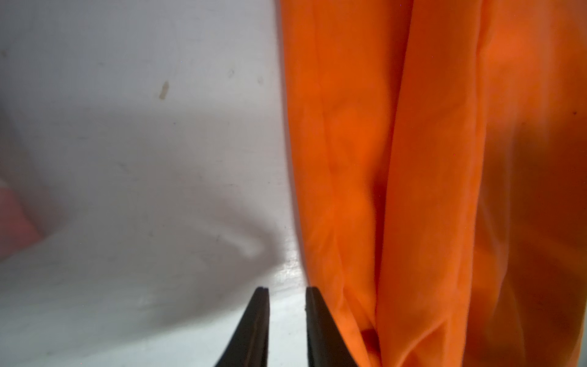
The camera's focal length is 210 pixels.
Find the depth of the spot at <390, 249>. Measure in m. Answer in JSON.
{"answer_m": 0.117}
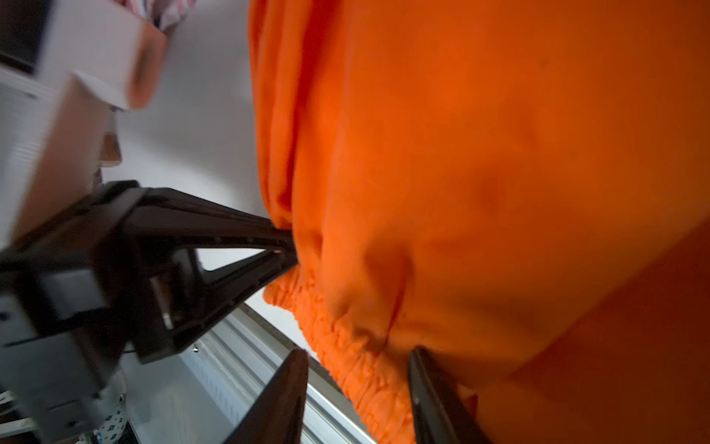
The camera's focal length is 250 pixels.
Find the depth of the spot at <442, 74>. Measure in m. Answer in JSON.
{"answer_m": 0.071}
